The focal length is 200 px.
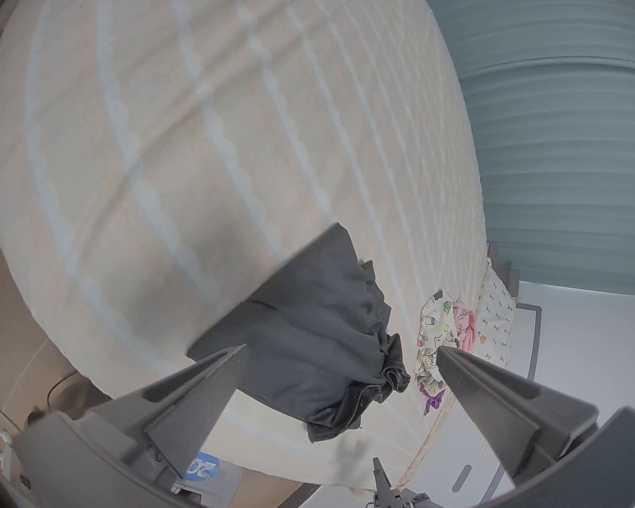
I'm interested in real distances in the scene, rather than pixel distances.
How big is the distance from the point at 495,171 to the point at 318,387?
63.78 inches

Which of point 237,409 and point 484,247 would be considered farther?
point 484,247

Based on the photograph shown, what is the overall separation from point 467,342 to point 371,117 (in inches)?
25.98

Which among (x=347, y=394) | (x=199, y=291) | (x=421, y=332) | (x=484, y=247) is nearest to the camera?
(x=199, y=291)

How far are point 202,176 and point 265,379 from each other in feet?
0.66

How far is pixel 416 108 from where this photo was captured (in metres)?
0.37

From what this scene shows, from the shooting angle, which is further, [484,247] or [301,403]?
[484,247]

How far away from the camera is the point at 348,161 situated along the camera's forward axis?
0.26 m

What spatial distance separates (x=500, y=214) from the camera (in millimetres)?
1165

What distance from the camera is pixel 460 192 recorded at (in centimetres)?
60.5

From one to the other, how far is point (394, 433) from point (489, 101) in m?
1.73

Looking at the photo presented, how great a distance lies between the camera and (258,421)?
200mm

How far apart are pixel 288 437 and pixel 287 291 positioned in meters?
0.22

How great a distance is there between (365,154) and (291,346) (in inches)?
10.64

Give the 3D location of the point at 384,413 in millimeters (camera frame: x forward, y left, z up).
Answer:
(393, -148, -380)

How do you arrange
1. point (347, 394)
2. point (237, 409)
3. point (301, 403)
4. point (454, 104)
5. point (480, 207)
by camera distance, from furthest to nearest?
point (480, 207) → point (454, 104) → point (347, 394) → point (301, 403) → point (237, 409)

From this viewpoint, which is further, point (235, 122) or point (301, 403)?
point (301, 403)

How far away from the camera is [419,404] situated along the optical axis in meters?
0.56

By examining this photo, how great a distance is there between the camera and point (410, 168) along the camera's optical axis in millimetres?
360

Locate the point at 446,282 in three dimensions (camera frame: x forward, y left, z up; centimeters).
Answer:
(54.4, -38.6, -8.6)

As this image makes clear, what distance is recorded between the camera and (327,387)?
0.788ft

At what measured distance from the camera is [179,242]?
14.9 cm

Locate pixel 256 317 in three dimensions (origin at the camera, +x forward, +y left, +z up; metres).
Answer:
(0.180, 0.056, -0.057)
